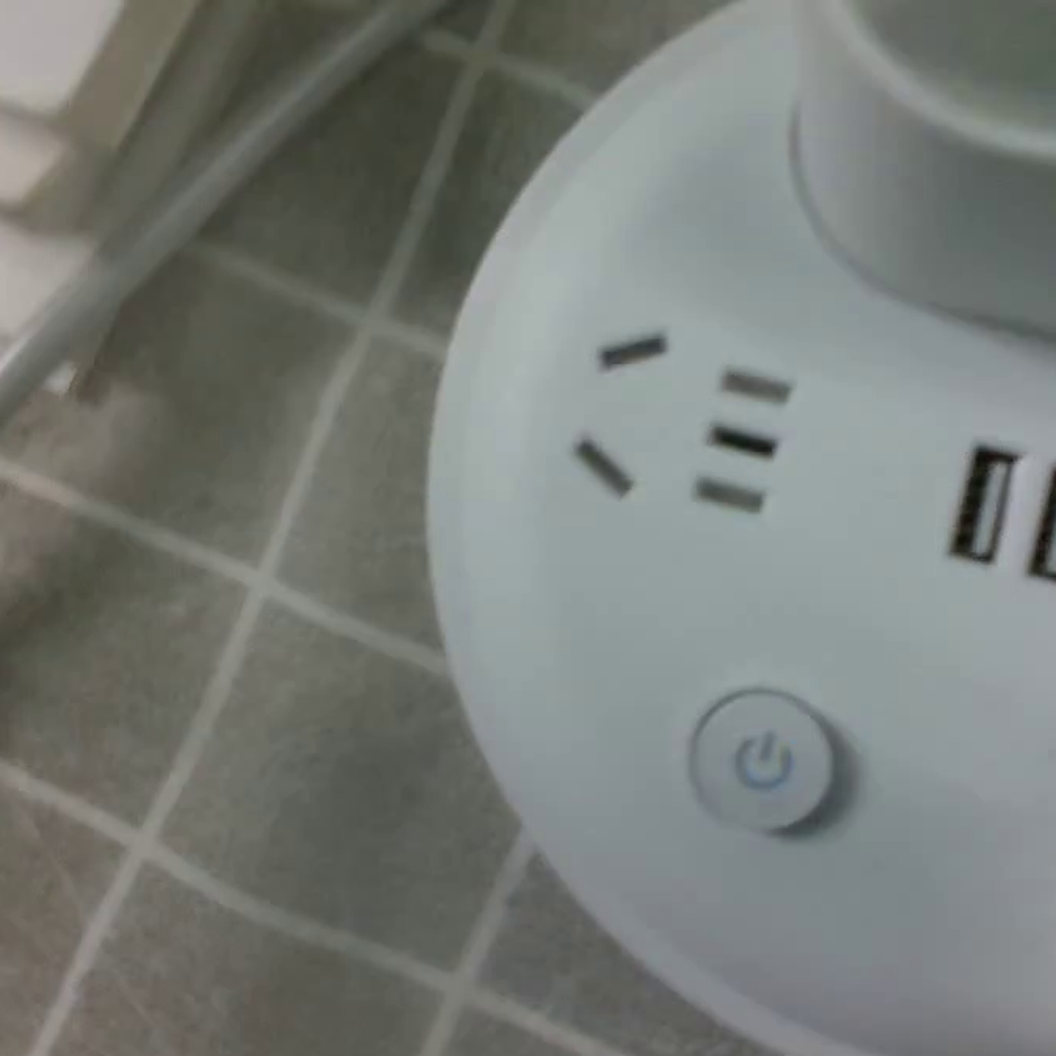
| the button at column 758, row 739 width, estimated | 1.5 centimetres. |
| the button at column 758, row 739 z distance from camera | 15.3 centimetres. |
